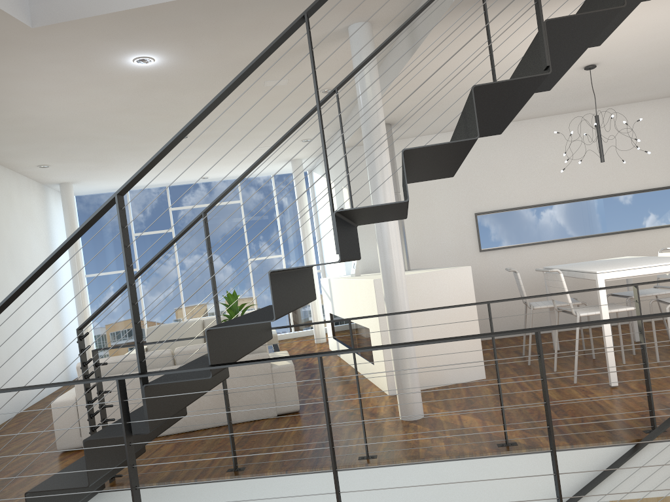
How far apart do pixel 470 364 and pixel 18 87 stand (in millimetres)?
3628

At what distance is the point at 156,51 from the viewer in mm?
3492

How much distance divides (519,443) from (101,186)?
6490 mm

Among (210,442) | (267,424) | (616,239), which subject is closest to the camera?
(210,442)

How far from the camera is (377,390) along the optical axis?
14.4 feet

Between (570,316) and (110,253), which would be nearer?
(570,316)

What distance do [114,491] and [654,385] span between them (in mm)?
3153

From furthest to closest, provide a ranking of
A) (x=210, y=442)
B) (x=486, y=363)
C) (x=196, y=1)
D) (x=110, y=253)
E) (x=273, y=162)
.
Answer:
(x=110, y=253) > (x=273, y=162) > (x=486, y=363) > (x=210, y=442) > (x=196, y=1)

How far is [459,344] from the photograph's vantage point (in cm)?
427

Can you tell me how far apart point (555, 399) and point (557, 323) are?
2.83ft

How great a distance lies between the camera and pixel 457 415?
345cm

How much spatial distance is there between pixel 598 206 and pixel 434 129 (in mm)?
1876

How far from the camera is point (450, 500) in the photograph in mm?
2791

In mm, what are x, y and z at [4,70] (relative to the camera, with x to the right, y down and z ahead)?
(-1981, -1175, 3474)

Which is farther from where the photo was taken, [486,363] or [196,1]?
[486,363]

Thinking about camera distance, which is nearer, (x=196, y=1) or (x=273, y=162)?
(x=196, y=1)

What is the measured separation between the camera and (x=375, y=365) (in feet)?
14.8

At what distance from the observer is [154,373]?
6.32 feet

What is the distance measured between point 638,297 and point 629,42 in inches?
81.8

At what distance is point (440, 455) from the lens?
281cm

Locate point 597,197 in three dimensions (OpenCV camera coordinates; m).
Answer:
(2.65, -0.69, 5.87)

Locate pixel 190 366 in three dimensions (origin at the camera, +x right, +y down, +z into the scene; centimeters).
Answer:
(-57, 40, 229)

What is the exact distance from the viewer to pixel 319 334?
751 cm
